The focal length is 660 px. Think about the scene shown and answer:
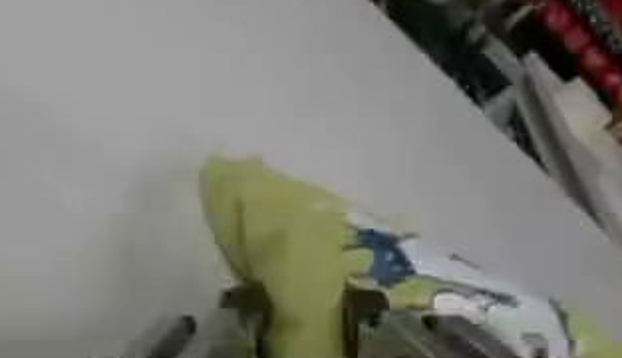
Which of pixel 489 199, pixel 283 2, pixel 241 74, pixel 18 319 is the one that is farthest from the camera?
pixel 489 199

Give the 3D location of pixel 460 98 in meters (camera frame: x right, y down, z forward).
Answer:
(0.139, -0.077, 0.629)

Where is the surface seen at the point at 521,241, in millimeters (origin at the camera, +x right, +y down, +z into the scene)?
(163, 48, 532)

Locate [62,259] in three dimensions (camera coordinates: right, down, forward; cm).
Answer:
(-7.7, 2.5, 20.0)

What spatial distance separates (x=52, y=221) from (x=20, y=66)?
0.209ft

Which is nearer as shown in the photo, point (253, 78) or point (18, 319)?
point (18, 319)

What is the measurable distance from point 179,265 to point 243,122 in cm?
10.5

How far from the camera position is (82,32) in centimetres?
26.4

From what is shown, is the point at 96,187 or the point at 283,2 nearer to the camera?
the point at 96,187

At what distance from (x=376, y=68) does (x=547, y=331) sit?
27.5 centimetres

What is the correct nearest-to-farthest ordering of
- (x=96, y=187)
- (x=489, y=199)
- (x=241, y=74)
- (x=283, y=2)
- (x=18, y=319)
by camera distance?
1. (x=18, y=319)
2. (x=96, y=187)
3. (x=241, y=74)
4. (x=283, y=2)
5. (x=489, y=199)

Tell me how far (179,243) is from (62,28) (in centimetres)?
10.1

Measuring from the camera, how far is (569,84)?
1.21 meters

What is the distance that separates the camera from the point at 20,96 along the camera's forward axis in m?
0.22

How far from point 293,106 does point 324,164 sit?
3.9 centimetres

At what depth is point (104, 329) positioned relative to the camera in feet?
0.65

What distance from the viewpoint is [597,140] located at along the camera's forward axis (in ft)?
3.94

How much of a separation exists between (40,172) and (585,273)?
0.53m

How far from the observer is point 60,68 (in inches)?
9.55

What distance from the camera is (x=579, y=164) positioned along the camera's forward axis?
1.01 metres

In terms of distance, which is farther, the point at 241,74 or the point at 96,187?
the point at 241,74

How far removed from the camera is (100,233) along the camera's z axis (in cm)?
21.6

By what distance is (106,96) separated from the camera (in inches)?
10.00
